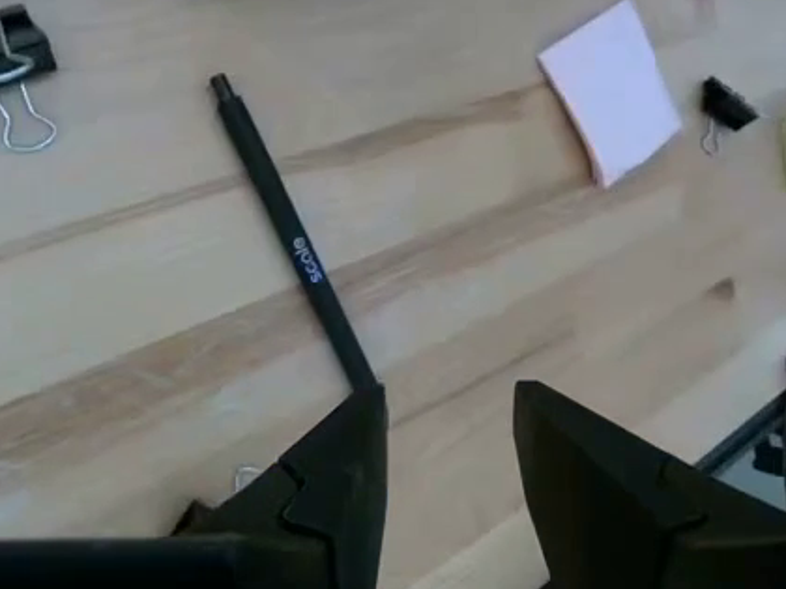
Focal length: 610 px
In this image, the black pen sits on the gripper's left.
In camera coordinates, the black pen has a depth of 22 cm.
